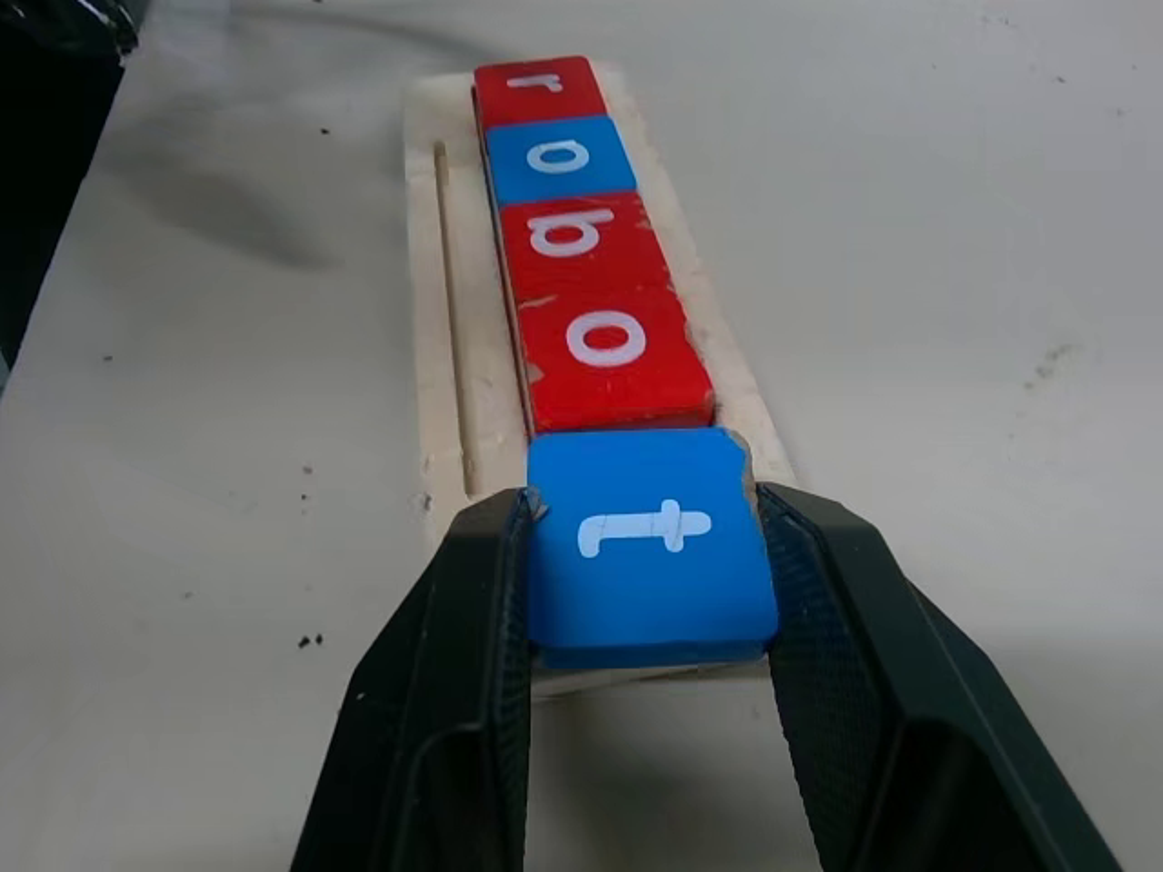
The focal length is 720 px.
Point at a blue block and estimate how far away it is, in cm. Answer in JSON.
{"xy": [647, 554], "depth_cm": 8.9}
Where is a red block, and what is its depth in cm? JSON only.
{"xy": [551, 89], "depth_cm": 17.9}
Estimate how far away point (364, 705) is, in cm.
6.1
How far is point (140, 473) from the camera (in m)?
0.125
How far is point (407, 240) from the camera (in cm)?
16.0
